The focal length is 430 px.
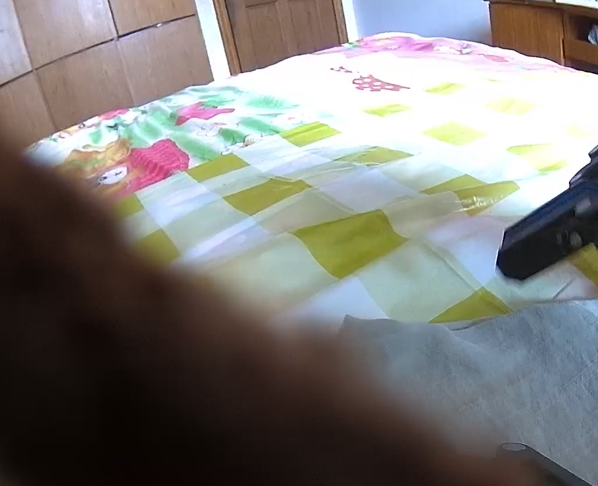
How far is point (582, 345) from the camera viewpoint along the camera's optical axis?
6.63 inches

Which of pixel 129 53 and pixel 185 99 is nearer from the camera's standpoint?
pixel 185 99

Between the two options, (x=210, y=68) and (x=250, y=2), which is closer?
(x=210, y=68)

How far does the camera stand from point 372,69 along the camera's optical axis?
74.8cm

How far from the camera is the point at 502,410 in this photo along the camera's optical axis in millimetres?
148

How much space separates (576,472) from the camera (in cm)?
12.0

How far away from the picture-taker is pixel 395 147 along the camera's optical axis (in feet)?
1.344

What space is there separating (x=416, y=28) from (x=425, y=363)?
9.207ft

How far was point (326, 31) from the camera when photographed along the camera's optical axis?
9.621ft

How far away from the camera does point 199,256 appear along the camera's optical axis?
287 millimetres

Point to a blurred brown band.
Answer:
(140, 367)

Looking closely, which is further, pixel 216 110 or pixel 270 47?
pixel 270 47

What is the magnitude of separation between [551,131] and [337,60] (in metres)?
0.648

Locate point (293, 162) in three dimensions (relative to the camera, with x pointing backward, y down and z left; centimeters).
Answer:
(-40.6, -7.6, 0.5)

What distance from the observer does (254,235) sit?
0.953 feet

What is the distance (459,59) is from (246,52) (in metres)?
2.219

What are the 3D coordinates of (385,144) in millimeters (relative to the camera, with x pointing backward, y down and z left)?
(-421, -99, -85)

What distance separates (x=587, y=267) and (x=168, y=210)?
32.2 centimetres
